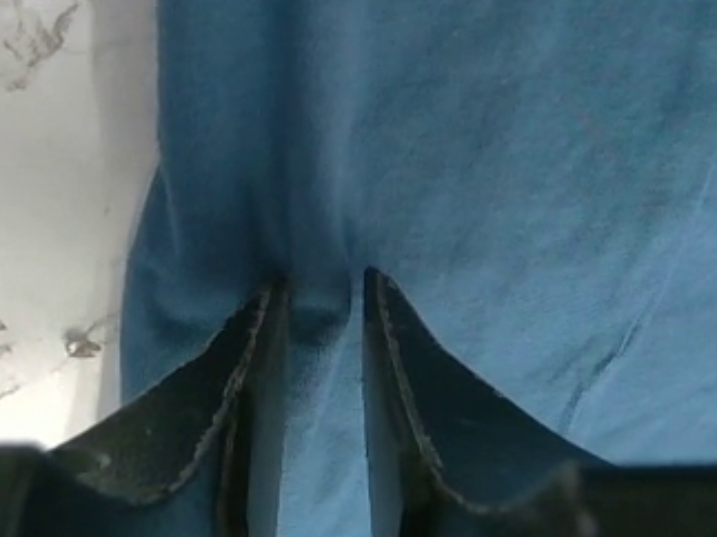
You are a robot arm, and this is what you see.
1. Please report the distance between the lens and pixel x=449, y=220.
15.4cm
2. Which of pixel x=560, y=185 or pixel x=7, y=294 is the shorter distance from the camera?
pixel x=7, y=294
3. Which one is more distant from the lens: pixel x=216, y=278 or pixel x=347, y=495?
pixel x=347, y=495
